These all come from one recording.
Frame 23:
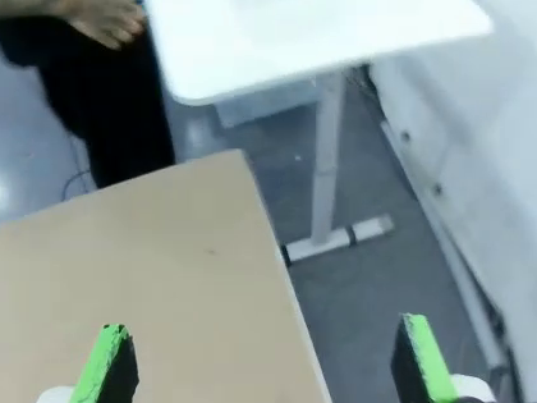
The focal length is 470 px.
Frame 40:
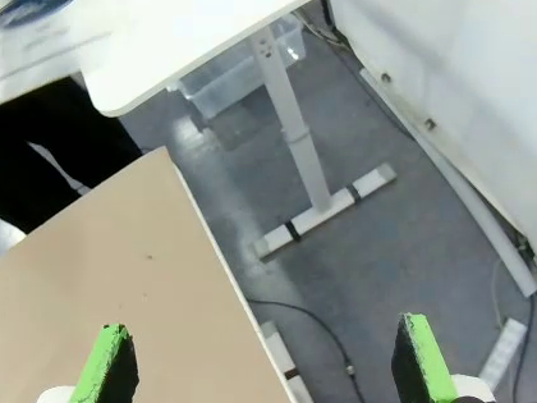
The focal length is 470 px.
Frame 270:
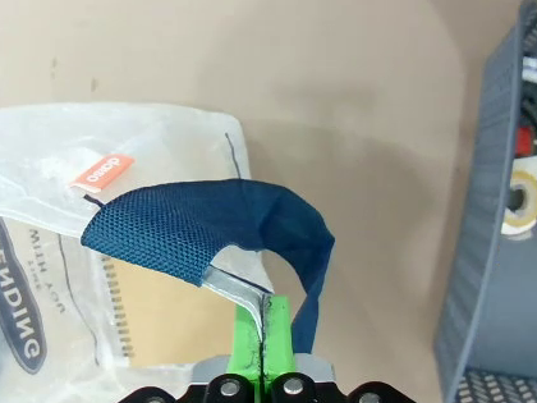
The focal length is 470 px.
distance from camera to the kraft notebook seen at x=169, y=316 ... 30.8 centimeters.
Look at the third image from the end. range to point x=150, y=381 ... 43.1 centimeters.
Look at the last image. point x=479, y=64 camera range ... 27.8 centimeters.
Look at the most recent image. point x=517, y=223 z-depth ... 26.2 centimeters.
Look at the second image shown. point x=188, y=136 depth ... 200.8 centimeters.
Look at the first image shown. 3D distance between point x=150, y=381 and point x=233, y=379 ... 8.4 centimeters.
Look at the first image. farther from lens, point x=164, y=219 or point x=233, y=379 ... Point x=164, y=219.
